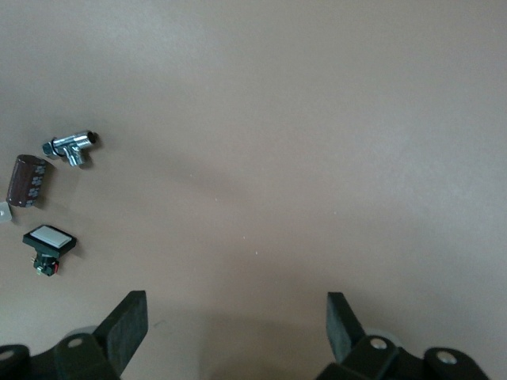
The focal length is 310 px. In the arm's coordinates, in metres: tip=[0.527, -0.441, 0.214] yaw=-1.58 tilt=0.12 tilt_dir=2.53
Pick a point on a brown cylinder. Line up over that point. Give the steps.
Brown cylinder: pixel (28, 170)
Going straight down, the gripper lands at: (259, 211)
Error right in the image ≈ -0.277 m
Error up in the image ≈ 0.056 m
Image right, in the arm's axes = (cos(yaw), sin(yaw)) = (cos(-1.58), sin(-1.58)) = (-0.009, -1.000)
Image up, in the arm's axes = (-sin(yaw), cos(yaw)) = (1.000, -0.009)
Move = error right × image right + error up × image up = -0.277 × (-0.009, -1.000) + 0.056 × (1.000, -0.009) = (0.058, 0.276) m
Target = tip + move = (0.527, -0.441) + (0.058, 0.276) = (0.585, -0.165) m
Distance to move = √(0.058² + 0.276²) = 0.282 m
Already lined up (within 0.02 m)? 0.282 ≥ 0.02, so no
